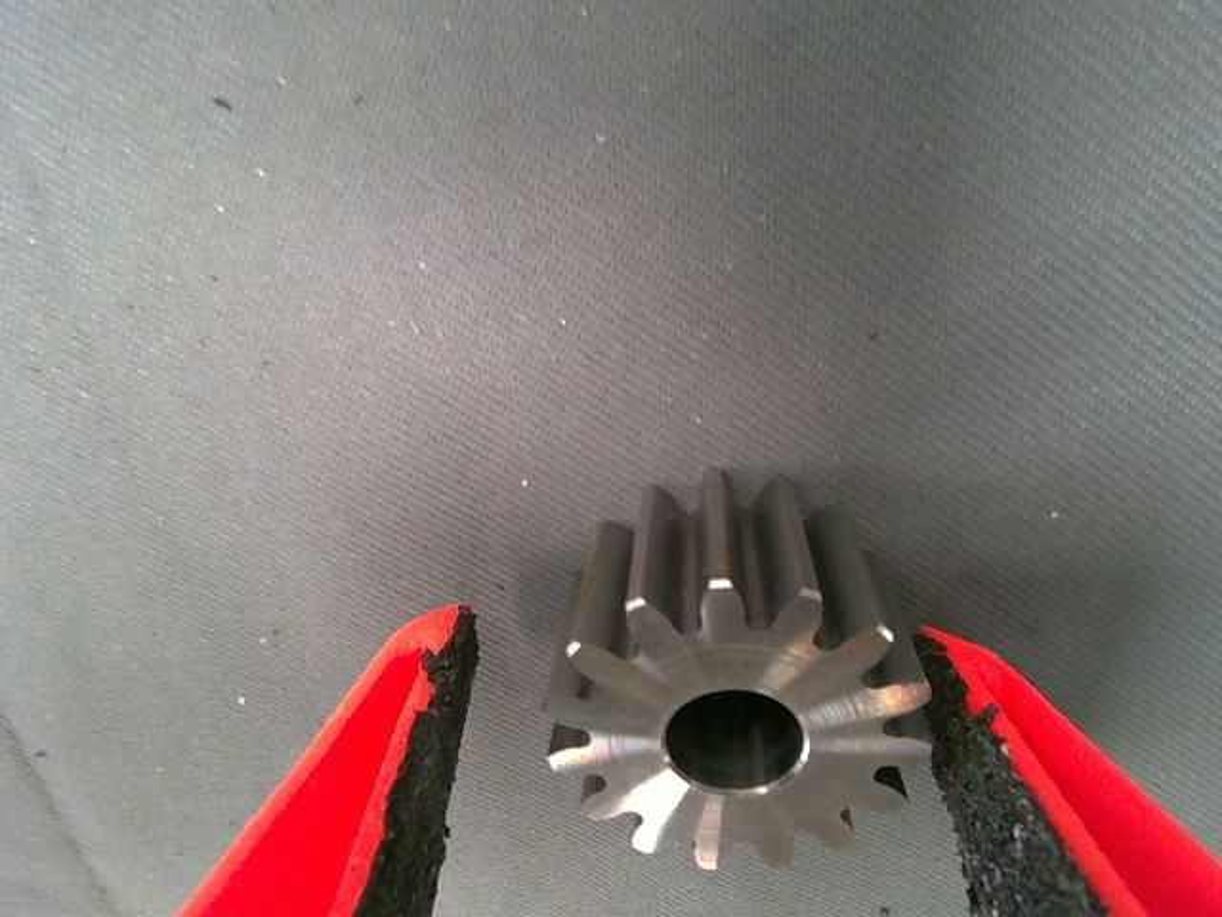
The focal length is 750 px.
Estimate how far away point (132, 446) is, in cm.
9.4
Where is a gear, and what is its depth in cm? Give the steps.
Pixel: (715, 711)
Edges: (554, 670), (919, 670)
Size in the image = 919 - 554 = 365 px
True size ≈ 4.0 cm
Distance from the camera = focal length * true size / size in the image = 750 * 4.0 / 365 = 8.2 cm
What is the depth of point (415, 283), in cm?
8.2
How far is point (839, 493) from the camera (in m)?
0.090
